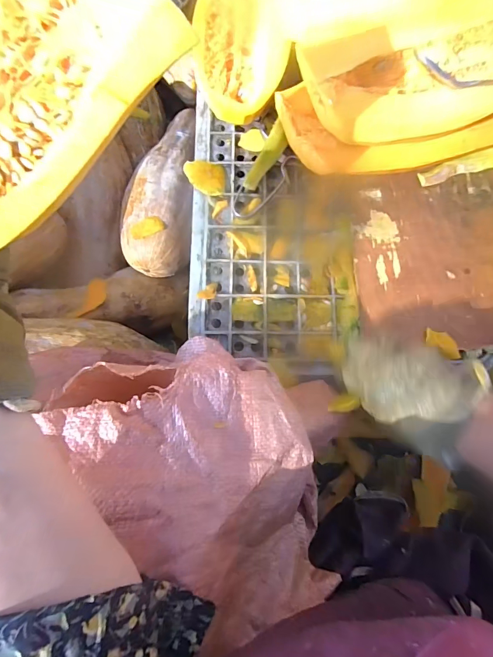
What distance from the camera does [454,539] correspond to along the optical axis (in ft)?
1.296

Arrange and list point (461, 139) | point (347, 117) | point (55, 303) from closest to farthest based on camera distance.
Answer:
point (347, 117) < point (461, 139) < point (55, 303)

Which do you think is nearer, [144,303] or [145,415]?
[145,415]

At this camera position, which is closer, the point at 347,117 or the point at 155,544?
the point at 155,544

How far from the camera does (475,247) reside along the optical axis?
430 mm

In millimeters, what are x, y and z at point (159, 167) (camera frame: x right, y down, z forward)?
(-129, -240, 545)

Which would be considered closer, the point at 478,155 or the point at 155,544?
the point at 155,544

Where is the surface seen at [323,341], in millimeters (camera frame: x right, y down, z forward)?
(86, 14, 409)

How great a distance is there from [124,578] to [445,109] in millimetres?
470

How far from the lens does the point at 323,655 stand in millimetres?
180

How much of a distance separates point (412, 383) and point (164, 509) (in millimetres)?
211

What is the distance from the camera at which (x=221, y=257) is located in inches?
17.02

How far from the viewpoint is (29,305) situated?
1.673 ft

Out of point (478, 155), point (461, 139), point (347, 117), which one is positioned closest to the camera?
point (347, 117)

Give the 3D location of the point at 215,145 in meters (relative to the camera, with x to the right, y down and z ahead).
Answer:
(-0.040, -0.233, 0.466)

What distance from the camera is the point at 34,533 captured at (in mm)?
171

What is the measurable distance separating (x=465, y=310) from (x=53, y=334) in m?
0.486

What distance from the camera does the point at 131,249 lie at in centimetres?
52.6

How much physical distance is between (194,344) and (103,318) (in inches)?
9.86

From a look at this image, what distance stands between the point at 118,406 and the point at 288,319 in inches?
8.52

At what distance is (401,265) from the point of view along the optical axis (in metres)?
0.418

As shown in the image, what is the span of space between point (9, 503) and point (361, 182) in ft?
1.461

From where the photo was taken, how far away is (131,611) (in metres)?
0.201
